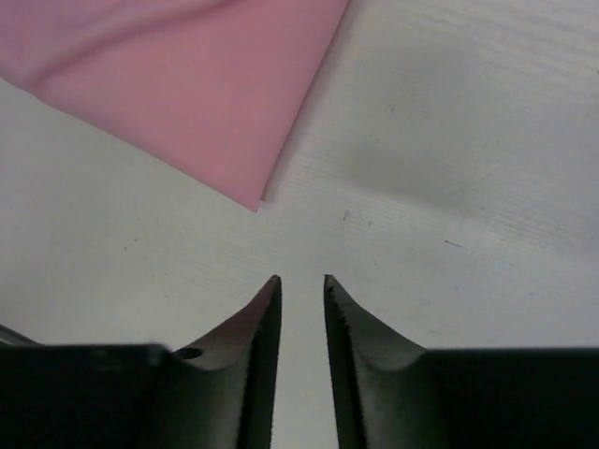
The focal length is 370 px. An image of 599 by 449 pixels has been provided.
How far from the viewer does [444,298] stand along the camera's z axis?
0.224 m

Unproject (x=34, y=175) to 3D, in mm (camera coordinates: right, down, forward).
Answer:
(-219, -44, 292)

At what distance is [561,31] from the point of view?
0.155 meters

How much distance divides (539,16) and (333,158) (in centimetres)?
11.2

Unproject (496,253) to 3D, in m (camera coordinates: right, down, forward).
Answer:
(0.105, 0.013, 0.203)

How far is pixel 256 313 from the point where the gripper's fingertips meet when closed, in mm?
49

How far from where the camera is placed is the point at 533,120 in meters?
0.172

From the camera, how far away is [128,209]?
0.275m

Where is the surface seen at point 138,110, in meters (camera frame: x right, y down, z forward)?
(-0.107, -0.076, 0.233)

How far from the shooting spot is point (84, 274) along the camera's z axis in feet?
1.061

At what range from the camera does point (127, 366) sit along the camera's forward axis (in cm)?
3.3

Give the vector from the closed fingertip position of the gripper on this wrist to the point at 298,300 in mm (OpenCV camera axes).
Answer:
(-5, 32, 111)

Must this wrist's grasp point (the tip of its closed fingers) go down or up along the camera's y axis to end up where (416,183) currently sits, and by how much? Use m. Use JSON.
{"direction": "up", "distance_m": 0.043}

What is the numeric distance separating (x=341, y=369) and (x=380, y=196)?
0.126 meters

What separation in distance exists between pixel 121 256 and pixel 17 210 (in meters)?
0.110

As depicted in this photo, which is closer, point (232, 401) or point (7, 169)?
point (232, 401)

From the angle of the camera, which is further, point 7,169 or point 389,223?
point 7,169

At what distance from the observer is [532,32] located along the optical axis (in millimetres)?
158

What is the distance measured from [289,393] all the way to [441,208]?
199 mm

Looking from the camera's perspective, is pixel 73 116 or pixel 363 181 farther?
pixel 73 116

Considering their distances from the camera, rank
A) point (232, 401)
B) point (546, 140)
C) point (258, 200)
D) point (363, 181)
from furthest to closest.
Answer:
point (258, 200), point (363, 181), point (546, 140), point (232, 401)

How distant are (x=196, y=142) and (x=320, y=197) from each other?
85 mm

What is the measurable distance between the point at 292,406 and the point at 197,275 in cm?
13.8

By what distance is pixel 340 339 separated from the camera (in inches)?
4.15

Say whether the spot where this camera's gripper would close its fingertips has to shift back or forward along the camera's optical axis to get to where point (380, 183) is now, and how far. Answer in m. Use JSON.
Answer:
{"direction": "forward", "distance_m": 0.058}

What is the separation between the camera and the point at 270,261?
0.253 metres

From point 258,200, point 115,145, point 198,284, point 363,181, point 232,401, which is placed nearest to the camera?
point 232,401
